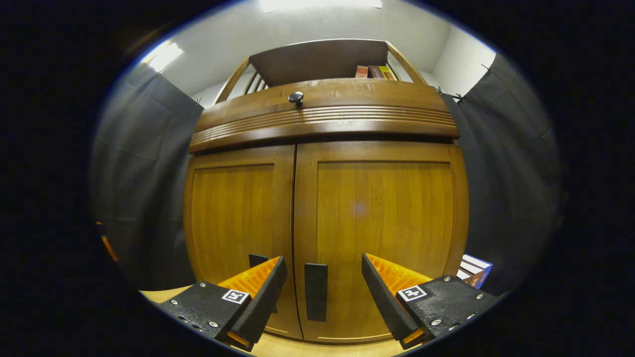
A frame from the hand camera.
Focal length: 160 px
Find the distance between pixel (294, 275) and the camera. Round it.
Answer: I'd say 21 cm.
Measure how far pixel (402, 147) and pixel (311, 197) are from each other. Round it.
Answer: 16 cm or so.
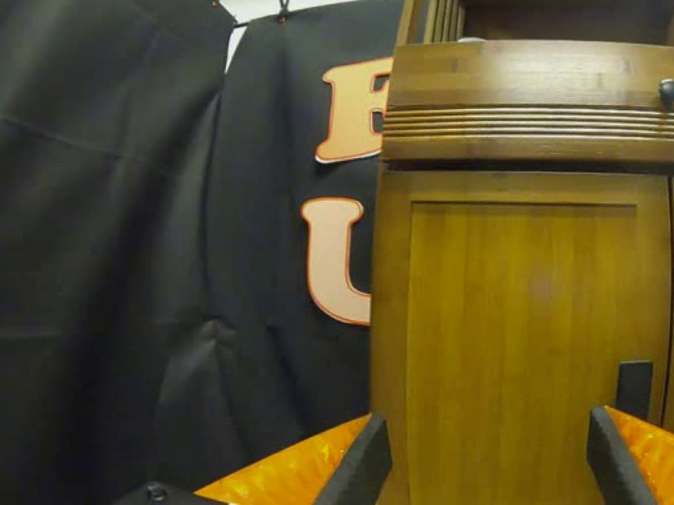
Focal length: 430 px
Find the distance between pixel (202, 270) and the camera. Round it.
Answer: I'd say 102 cm.
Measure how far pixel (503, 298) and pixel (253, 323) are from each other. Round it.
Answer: 81 cm or so.
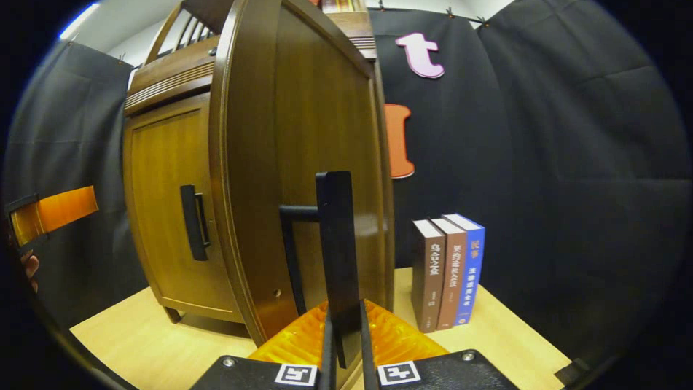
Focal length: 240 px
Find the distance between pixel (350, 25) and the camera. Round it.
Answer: I'd say 32 cm.
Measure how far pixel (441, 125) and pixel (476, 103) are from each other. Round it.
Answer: 23 cm or so.
